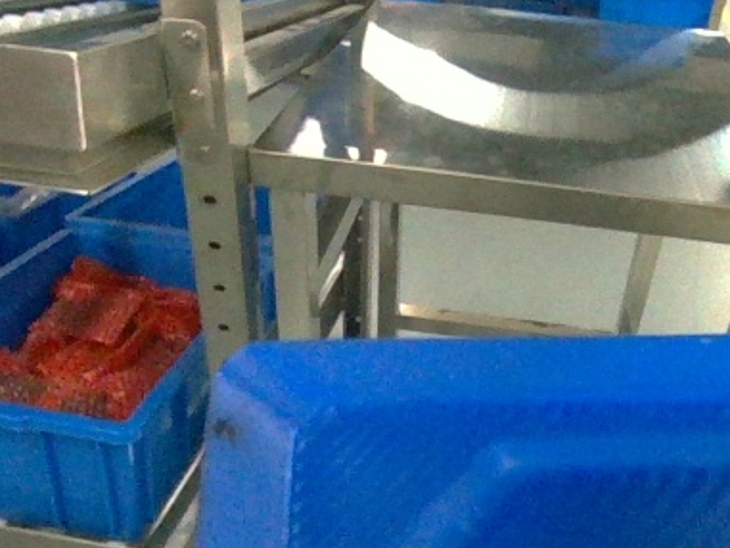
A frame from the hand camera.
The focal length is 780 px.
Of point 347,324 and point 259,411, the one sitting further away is point 347,324.
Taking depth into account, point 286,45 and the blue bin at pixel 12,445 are 53 cm apart.
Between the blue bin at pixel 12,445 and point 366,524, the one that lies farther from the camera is the blue bin at pixel 12,445.
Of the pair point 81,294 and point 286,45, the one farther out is point 81,294.
